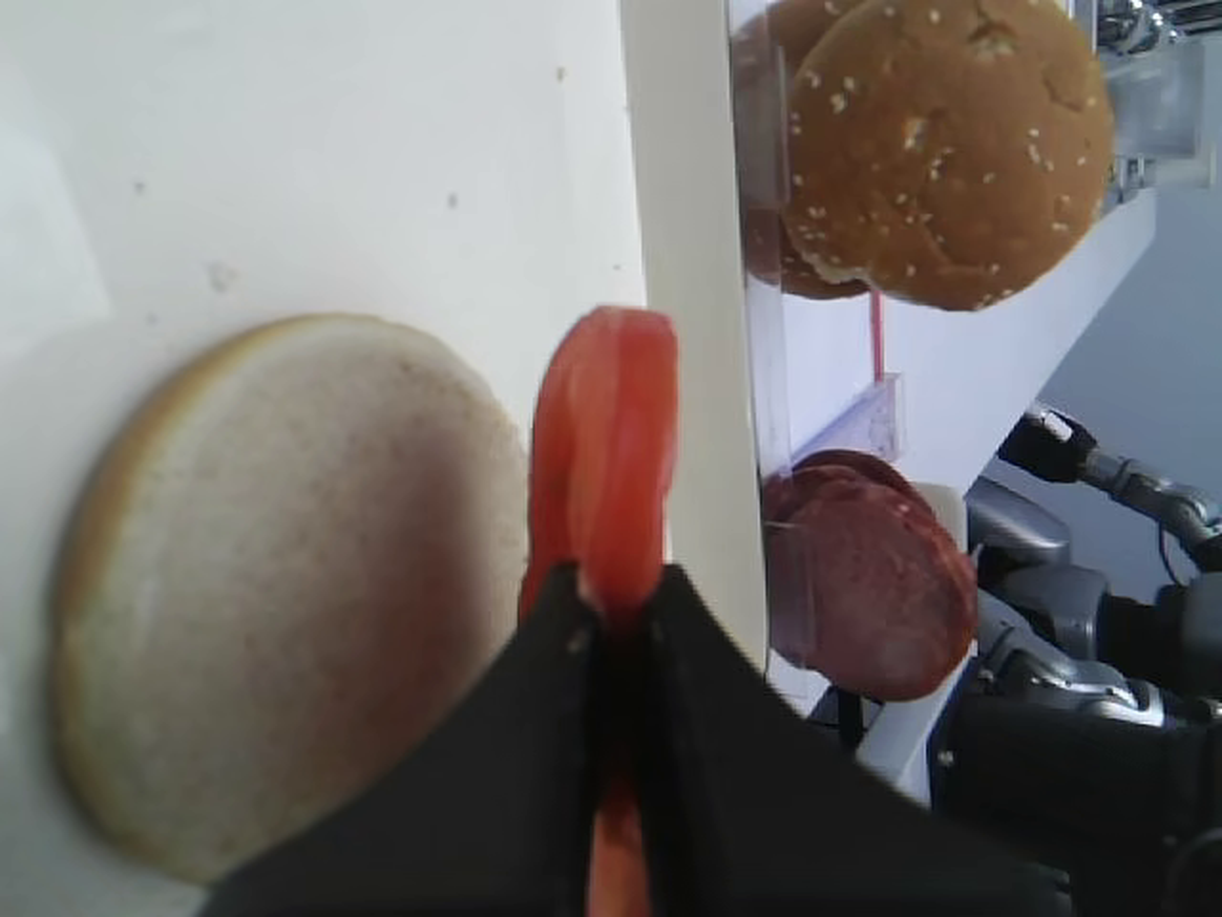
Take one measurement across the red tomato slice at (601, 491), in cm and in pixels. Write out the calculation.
Physical span ~ 3.6 cm
Endpoints: (594, 603), (613, 305)
Apparent span = sqrt((613 - 594)**2 + (603 - 305)**2) = 299 px
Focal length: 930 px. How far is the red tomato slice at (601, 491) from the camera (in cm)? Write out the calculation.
Distance from the camera = focal length * physical span / apparent span = 930 * 3.6 / 299 = 11.2 cm
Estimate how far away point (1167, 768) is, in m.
0.390
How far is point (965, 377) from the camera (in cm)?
53.5
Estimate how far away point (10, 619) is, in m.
0.118
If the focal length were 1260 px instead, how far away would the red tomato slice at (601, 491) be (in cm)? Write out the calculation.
Distance from the camera = focal length * physical span / apparent span = 1260 * 3.6 / 299 = 15.2 cm
